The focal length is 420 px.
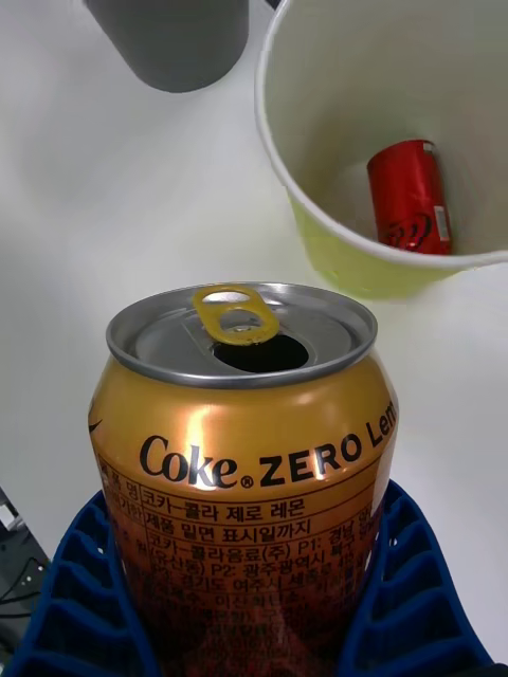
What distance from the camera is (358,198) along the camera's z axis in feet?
1.44

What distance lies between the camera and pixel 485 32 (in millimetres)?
279

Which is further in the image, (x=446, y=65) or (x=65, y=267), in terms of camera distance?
(x=65, y=267)

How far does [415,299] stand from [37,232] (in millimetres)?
445

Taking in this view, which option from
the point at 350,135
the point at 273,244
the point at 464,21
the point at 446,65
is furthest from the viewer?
the point at 273,244

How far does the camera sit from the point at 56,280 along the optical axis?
0.49 m

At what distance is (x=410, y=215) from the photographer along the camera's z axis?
371mm

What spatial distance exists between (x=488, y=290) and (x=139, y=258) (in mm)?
381

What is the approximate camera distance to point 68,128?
0.51 meters

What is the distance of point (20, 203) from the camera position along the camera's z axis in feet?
1.67

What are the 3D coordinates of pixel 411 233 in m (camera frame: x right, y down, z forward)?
(0.144, -0.097, 0.369)

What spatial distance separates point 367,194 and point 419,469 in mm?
290

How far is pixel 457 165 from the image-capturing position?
1.262 feet

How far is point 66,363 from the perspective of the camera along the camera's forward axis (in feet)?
1.56

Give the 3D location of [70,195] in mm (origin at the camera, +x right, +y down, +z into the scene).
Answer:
(-218, -178, 502)

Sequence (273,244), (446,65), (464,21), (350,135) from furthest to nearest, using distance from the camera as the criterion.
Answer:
(273,244) → (350,135) → (446,65) → (464,21)

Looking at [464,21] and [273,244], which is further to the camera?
[273,244]

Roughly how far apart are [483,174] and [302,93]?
0.18 m

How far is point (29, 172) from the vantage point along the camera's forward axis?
512 millimetres

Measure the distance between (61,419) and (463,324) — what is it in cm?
44.6

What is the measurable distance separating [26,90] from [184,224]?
0.29 meters

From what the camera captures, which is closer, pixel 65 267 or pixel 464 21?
pixel 464 21

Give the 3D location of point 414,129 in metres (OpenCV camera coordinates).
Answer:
(0.153, -0.198, 0.384)
